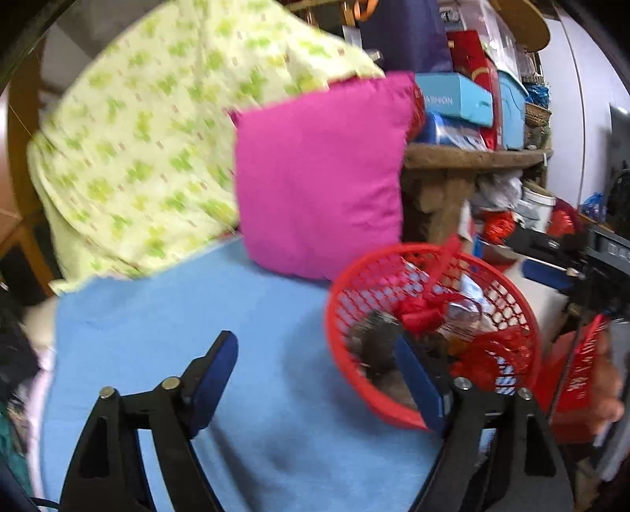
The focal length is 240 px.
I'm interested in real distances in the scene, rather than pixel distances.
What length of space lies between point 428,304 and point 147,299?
635 mm

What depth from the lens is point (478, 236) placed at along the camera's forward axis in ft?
3.42

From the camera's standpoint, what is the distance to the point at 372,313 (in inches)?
9.34

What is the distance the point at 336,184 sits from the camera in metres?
0.35

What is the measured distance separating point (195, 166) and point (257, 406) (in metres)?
0.91

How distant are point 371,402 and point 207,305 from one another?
42.0cm

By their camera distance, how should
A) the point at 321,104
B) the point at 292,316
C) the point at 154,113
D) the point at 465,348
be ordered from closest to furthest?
the point at 465,348, the point at 321,104, the point at 292,316, the point at 154,113

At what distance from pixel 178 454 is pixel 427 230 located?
673mm

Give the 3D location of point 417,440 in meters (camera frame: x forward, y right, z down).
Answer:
(0.215, 0.123, 0.202)

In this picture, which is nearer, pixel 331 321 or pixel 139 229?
pixel 331 321

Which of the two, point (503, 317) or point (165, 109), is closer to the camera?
point (503, 317)

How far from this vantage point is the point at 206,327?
420 mm

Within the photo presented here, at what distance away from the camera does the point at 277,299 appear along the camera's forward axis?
464mm

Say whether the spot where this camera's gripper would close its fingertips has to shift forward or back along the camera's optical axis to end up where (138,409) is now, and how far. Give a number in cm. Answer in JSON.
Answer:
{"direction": "back", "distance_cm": 7.6}

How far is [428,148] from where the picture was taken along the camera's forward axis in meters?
0.39

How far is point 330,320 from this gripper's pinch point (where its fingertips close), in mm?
91

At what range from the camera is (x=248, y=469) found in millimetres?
206

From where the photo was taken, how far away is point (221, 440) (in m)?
0.24

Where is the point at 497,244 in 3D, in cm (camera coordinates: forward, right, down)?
(96.0, 92.7, -13.1)

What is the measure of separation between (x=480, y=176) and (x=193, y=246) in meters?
1.31

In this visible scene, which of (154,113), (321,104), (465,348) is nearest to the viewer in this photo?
(465,348)

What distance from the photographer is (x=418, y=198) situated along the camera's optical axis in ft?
1.58

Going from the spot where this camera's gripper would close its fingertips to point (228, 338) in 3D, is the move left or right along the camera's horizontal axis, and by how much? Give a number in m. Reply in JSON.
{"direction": "left", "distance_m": 0.039}

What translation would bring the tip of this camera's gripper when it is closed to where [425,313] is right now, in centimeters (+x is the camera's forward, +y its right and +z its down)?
(11.7, 12.4, 1.3)

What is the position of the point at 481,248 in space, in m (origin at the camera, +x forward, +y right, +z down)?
(1.033, 0.870, -0.116)

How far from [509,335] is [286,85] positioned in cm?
71.9
